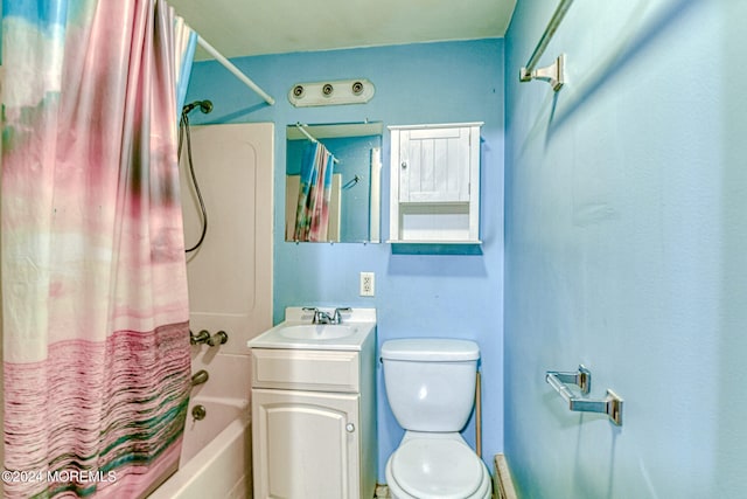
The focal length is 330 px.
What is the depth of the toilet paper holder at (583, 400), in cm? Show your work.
Endpoints: (554, 370), (620, 426)
Real span ≈ 16.7 cm
Apparent span = √((620 − 554)² + (426 − 370)²) = 87 px
Distance = focal length × real span / apparent span = 330 × 16.7 / 87 = 63.3 cm
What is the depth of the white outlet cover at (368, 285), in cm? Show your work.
Endpoints: (367, 271), (367, 297)
Real span ≈ 13.8 cm
Apparent span = 297 − 271 = 26 px
Distance = focal length × real span / apparent span = 330 × 13.8 / 26 = 175.2 cm
